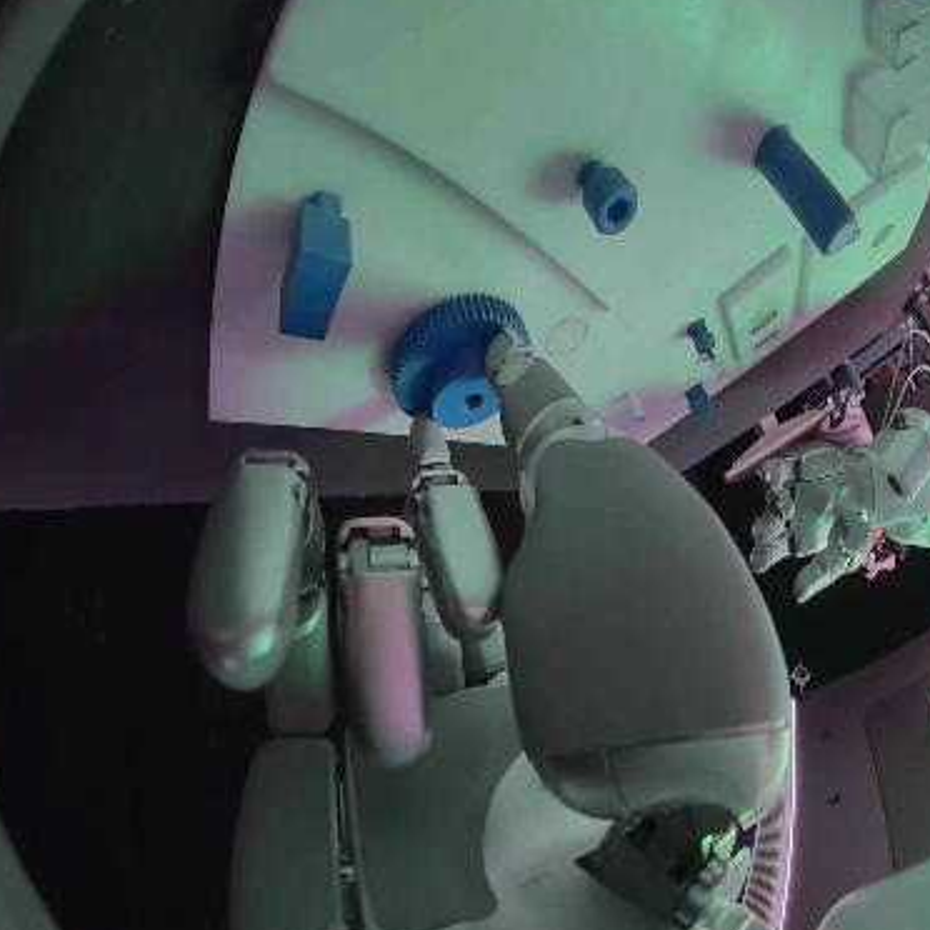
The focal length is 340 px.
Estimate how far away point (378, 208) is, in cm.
7.6
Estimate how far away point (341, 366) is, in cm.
12.1
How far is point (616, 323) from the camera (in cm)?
16.4
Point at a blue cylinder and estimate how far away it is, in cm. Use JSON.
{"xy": [611, 198], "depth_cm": 7.0}
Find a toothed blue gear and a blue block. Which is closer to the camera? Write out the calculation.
Toothed blue gear: at (438, 356), depth ≈ 12.2 cm
Blue block: at (318, 268), depth ≈ 6.0 cm
Comparison: 6.0 < 12.2
Closer: blue block
